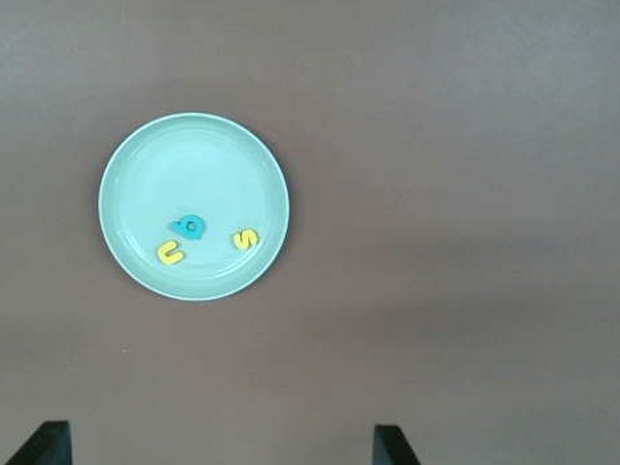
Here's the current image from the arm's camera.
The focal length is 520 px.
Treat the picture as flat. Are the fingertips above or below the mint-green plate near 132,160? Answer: below
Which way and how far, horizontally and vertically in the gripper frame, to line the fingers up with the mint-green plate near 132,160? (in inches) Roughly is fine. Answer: left 5 inches, up 4 inches
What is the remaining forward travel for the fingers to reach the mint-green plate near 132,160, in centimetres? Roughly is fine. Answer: approximately 39 centimetres
